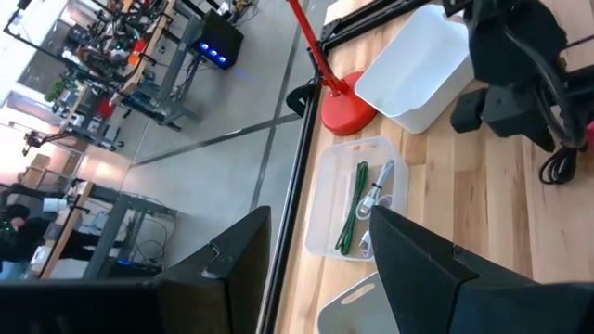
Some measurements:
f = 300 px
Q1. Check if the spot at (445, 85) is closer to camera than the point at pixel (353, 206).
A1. Yes.

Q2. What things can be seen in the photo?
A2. Wooden table, bundled cables, plastic containers, a stand with a round base, gripper fingers, background workbenches

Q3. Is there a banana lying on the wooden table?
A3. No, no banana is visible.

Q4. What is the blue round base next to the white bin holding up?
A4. The round base is red, not blue; it holds up a red pole.

